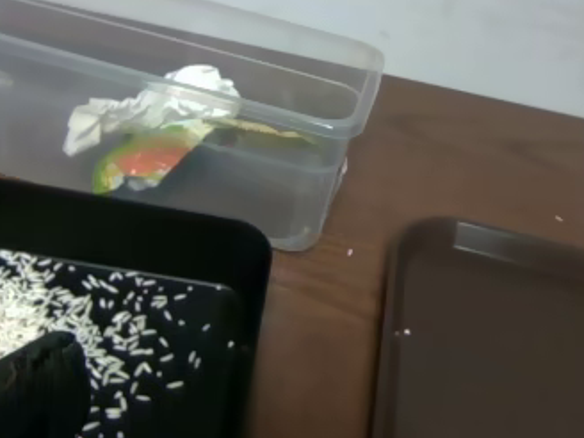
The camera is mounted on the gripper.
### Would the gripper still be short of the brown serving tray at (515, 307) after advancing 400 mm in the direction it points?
No

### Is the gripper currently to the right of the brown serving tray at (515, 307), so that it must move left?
No

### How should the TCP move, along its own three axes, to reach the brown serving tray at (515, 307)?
Right: 100 mm; down: 167 mm; forward: 207 mm

